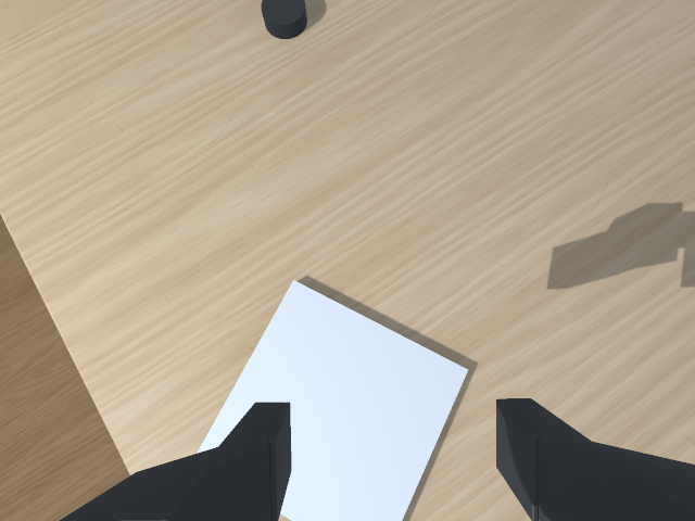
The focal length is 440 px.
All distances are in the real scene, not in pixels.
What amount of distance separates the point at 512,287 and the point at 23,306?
4.230 ft

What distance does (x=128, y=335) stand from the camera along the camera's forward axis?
0.24 m

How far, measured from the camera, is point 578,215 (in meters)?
0.25

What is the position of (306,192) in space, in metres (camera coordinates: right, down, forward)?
(-0.024, -0.039, 0.255)

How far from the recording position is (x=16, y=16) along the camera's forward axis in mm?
289

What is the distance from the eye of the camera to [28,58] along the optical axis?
0.28 meters

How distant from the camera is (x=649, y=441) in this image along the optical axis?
0.22 meters

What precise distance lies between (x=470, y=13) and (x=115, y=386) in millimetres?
306

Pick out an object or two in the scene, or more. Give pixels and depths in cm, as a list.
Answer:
- tile (345, 407): 22.0 cm
- cap (285, 17): 27.0 cm

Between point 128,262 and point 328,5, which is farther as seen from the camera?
point 328,5

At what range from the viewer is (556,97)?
0.880ft

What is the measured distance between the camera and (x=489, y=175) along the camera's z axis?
0.26m

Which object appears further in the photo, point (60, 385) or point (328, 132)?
point (60, 385)

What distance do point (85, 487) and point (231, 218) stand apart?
3.598 feet

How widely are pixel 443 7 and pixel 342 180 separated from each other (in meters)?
0.14

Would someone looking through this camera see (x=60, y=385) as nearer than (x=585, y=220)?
No

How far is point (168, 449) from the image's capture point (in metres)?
0.22

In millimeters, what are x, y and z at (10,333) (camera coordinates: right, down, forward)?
(-854, 186, 1117)
